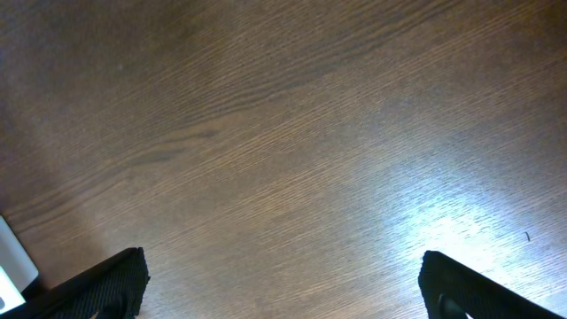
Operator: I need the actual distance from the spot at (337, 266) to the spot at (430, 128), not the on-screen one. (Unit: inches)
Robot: 6.3 in
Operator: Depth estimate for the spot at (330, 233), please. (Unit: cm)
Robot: 28.6 cm
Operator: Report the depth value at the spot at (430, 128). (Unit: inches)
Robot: 10.3 in
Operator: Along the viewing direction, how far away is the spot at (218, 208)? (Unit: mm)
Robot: 288 mm
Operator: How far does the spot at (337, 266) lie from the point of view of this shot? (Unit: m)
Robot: 0.292 m
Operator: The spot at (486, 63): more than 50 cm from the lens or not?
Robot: no
